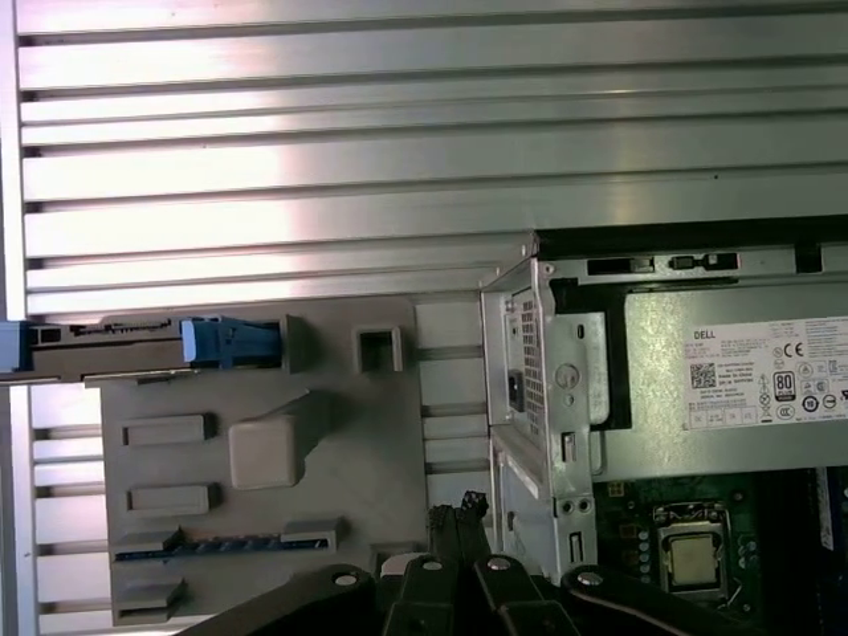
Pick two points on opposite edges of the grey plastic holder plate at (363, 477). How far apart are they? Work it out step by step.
Physical size ≈ 21.5 cm
Edge pixels: (106, 467), (422, 447)
Size in pixels = √((422 − 106)² + (467 − 447)²) = 317 px
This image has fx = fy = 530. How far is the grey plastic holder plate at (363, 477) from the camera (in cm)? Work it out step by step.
Distance from the camera = focal length × physical size / size in pixels = 530 × 21.5 / 317 = 35.9 cm
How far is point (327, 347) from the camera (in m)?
0.361
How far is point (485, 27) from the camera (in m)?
0.373
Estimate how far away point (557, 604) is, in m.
0.093
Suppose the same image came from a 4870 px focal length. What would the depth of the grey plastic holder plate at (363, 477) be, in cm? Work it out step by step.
Distance from the camera = focal length × physical size / size in pixels = 4870 × 21.5 / 317 = 330.3 cm
